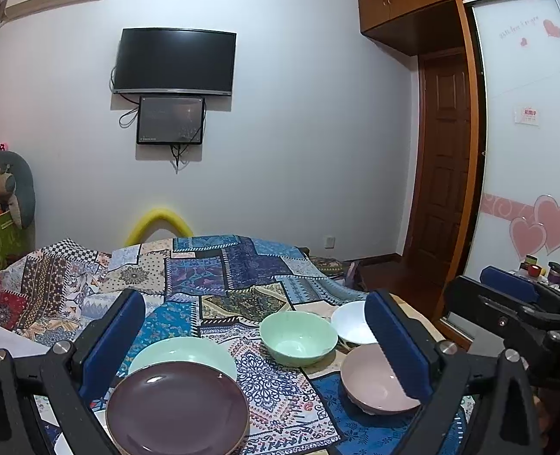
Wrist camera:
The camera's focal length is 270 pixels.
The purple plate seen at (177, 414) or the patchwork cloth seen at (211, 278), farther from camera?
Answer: patchwork cloth
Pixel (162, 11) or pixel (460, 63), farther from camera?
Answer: pixel (460, 63)
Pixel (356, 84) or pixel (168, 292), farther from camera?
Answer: pixel (356, 84)
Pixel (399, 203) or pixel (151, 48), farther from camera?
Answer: pixel (399, 203)
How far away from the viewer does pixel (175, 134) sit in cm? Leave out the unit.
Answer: 136.8
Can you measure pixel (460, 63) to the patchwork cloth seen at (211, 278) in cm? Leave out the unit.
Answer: 236.0
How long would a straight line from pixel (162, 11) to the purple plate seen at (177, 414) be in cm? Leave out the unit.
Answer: 193.5
